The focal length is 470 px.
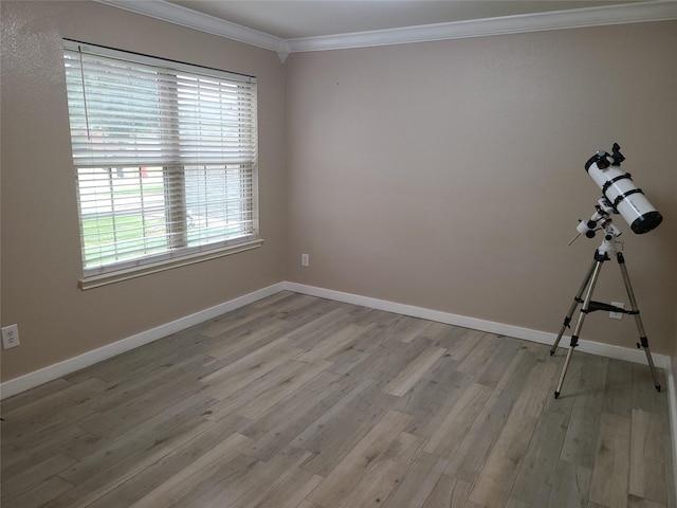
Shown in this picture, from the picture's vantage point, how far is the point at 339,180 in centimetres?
431

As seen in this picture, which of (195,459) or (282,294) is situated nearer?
(195,459)

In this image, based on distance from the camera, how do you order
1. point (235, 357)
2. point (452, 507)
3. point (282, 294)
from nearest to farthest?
point (452, 507) < point (235, 357) < point (282, 294)

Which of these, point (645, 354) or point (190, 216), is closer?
point (645, 354)

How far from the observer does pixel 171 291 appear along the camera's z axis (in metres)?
3.60

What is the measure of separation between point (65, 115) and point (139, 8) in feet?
2.86

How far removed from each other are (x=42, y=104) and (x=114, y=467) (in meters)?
1.97

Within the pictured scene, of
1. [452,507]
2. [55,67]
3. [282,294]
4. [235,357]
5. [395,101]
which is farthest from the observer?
[282,294]

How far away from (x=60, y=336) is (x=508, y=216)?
315 centimetres

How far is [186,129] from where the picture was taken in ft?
11.7

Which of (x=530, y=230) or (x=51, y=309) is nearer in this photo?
(x=51, y=309)

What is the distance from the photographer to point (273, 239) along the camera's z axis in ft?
15.0

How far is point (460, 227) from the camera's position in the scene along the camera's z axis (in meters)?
3.78

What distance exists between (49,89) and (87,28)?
0.45m

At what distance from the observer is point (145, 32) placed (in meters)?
3.12

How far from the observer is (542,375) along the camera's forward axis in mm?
3107

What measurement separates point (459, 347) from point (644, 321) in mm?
1246

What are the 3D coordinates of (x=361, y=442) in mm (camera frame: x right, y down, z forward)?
(114, 949, 2383)

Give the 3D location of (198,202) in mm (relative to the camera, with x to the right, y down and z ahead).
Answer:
(-1112, -407, 3764)

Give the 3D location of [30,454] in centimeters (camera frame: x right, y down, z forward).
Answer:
(-145, 94, 222)

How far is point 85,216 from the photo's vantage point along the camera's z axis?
296cm

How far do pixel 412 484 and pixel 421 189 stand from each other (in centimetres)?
240

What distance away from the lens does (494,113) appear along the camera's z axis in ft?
11.5
